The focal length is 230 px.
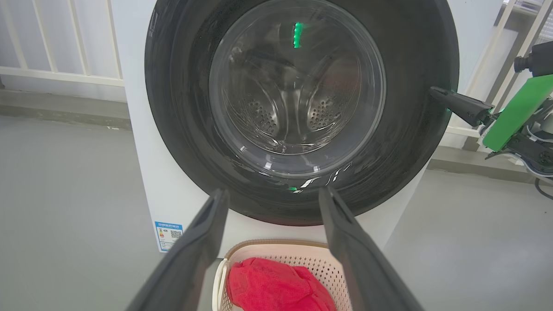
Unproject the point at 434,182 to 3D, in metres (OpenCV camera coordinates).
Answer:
(0.860, 0.145, 1.183)

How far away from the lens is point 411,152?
1.352 feet

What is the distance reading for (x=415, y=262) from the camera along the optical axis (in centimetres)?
69.7

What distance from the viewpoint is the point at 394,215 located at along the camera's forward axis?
489 mm

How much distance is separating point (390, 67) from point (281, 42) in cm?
18.7

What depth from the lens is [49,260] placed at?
511mm

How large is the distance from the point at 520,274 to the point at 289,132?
39.76 inches

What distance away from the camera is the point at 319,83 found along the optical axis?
0.432 m

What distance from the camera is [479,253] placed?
0.775m

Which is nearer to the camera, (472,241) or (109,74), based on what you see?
(472,241)

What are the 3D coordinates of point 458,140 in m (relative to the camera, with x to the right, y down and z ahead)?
(1.186, -0.097, 1.417)

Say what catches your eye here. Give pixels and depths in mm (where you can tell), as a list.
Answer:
- red clothes (276, 294)
- white washing machine (140, 145): 457 mm
- basket (281, 245): 535 mm
- blue label (168, 233)
- white railing (54, 71)

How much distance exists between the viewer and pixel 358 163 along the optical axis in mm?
453

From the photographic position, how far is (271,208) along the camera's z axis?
47.3 cm

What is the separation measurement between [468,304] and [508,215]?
75.2cm

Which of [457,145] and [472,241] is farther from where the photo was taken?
[457,145]

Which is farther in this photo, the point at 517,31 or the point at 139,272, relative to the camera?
the point at 517,31

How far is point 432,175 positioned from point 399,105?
3.656 feet
